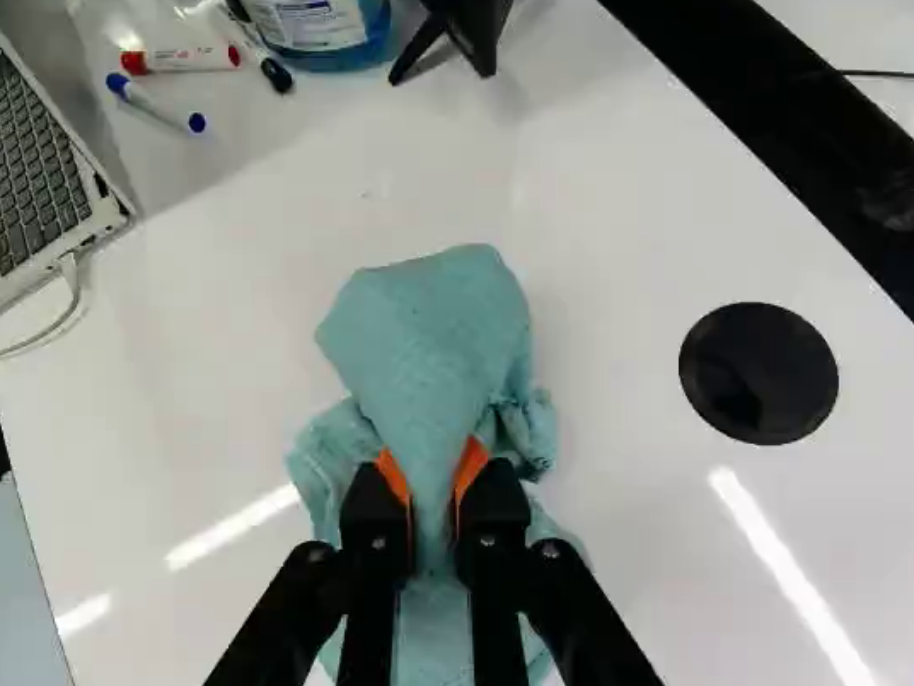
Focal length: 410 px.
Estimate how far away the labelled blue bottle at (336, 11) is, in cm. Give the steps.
Actual size ≈ 11.0 cm
Endpoints: (248, 11), (389, 11)
Apparent size = 389 - 248 = 141 px
Distance from the camera = focal length × actual size / apparent size = 410 × 11.0 / 141 = 32.0 cm
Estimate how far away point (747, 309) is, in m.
0.259
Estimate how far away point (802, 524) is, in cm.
23.3
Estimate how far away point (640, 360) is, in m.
0.265
